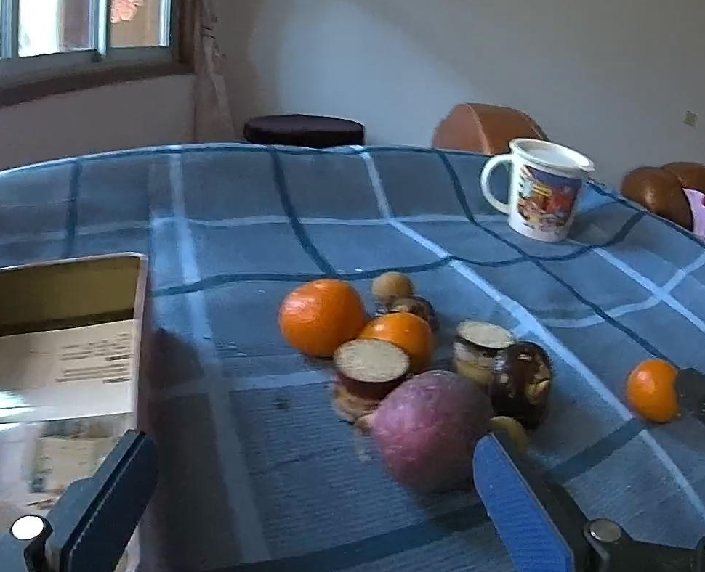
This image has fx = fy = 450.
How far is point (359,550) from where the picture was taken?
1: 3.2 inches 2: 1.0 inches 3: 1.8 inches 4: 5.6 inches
4
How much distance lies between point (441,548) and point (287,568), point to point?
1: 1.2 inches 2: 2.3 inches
2
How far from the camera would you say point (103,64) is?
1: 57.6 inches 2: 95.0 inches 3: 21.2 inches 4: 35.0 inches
1
